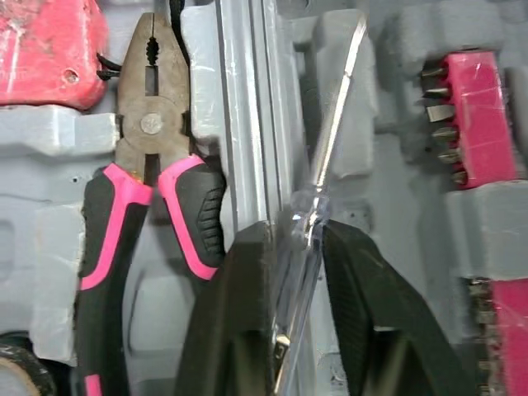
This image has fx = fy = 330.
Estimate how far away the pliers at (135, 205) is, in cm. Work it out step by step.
Physical size ~ 4.6 cm
Endpoints: (84, 202), (219, 211)
Apparent size = sqrt((219 - 84)**2 + (211 - 202)**2) = 135 px
Depth = focal length * physical size / apparent size = 330 * 4.6 / 135 = 11.2 cm
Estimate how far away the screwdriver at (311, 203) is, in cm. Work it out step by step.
Physical size ~ 1.3 cm
Endpoints: (291, 199), (330, 207)
Apparent size = sqrt((330 - 291)**2 + (207 - 199)**2) = 40 px
Depth = focal length * physical size / apparent size = 330 * 1.3 / 40 = 10.7 cm
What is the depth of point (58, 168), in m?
0.12
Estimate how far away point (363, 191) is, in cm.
11.7
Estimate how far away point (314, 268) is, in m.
0.10
